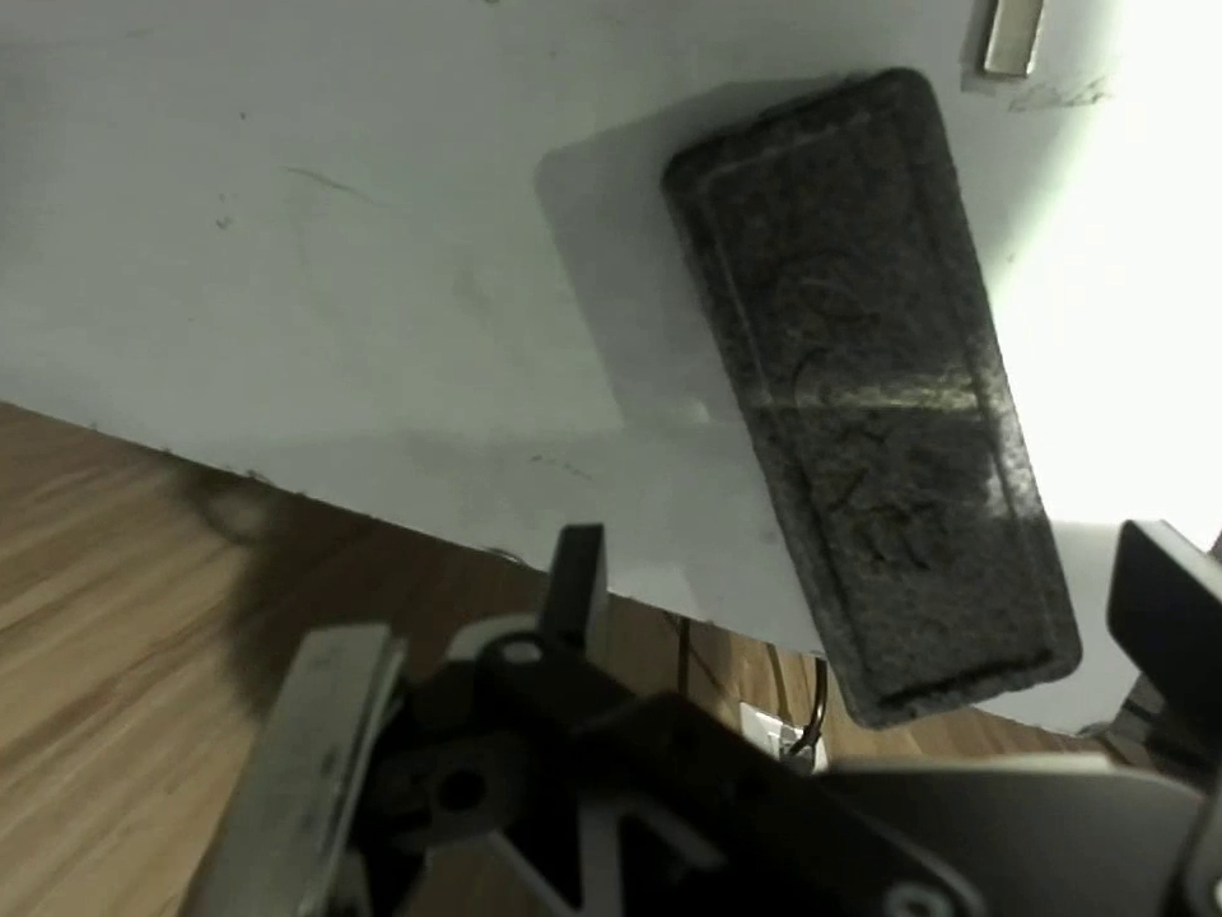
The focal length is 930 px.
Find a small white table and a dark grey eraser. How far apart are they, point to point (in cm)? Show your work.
Small white table: pixel (302, 279), depth ≈ 20.9 cm
Dark grey eraser: pixel (864, 383), depth ≈ 19.7 cm
Difference in the image plane ≈ 12.6 cm
Depth difference = 20.9 - 19.7 = 1.2 cm
Straight-line distance = √(difference in the image plane² + depth difference²) = √(12.6² + 1.2²) = 12.7 cm
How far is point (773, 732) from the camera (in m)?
0.809
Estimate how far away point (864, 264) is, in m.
0.192
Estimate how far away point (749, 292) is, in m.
0.193
